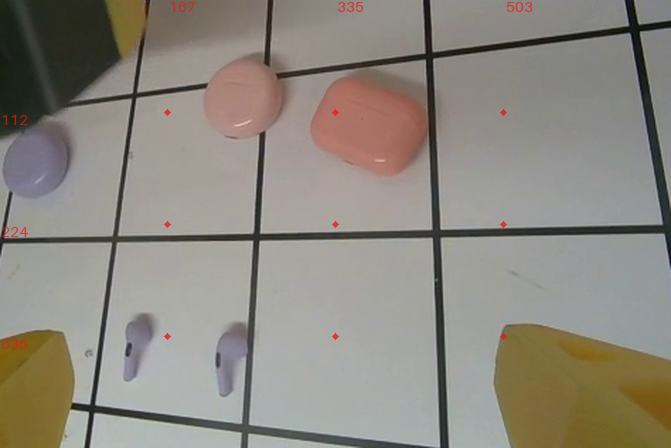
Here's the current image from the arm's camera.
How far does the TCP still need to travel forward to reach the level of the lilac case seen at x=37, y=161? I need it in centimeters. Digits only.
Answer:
27
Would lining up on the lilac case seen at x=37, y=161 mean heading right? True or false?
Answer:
false
